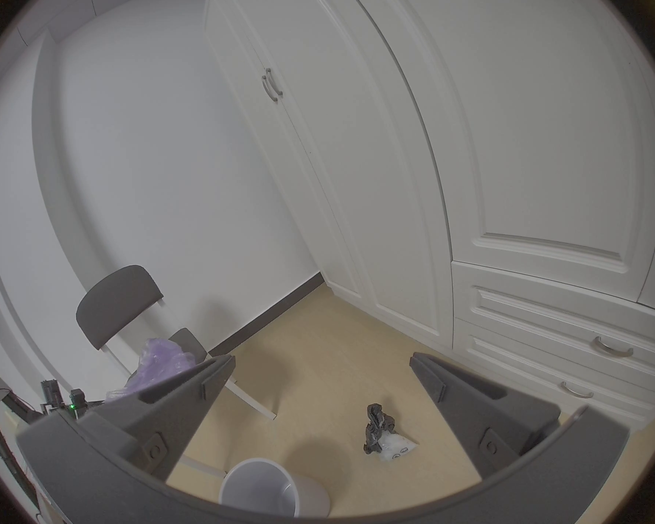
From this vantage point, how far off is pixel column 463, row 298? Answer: Around 401 mm.
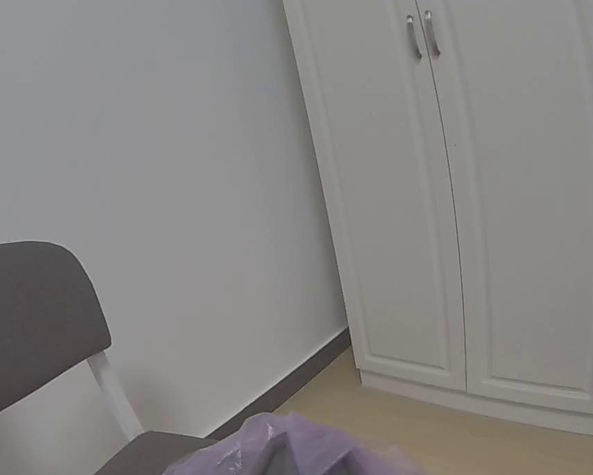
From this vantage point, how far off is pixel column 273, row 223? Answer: Around 1218 mm.
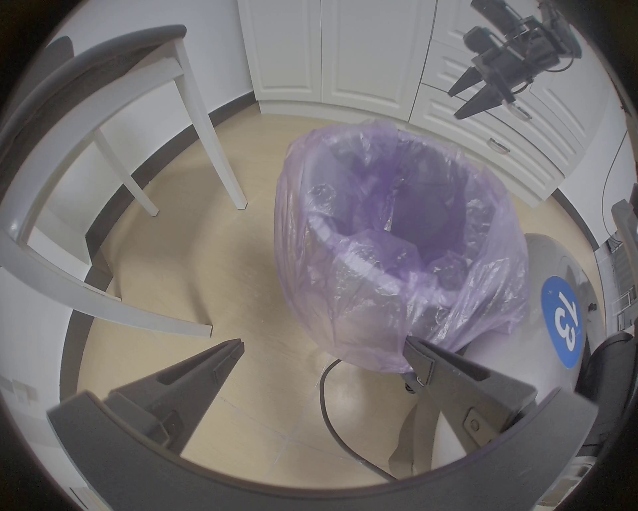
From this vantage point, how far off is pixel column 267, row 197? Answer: Around 469 mm.
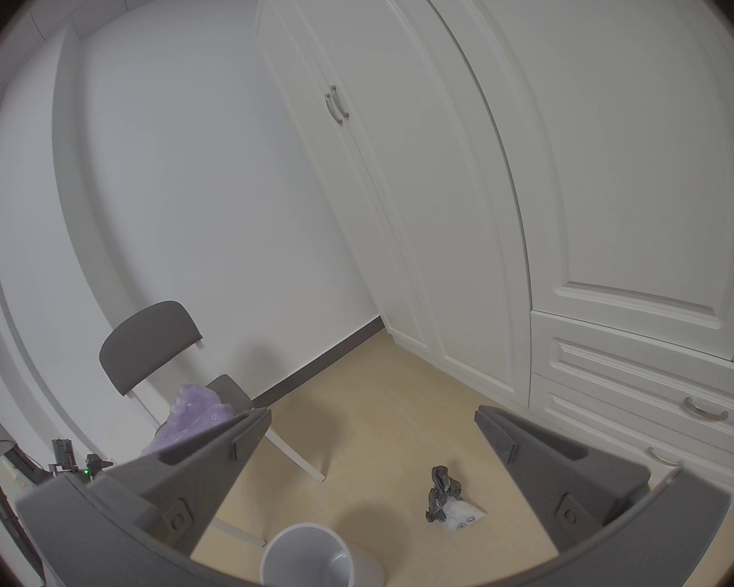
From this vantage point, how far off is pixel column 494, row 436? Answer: Around 76 mm.
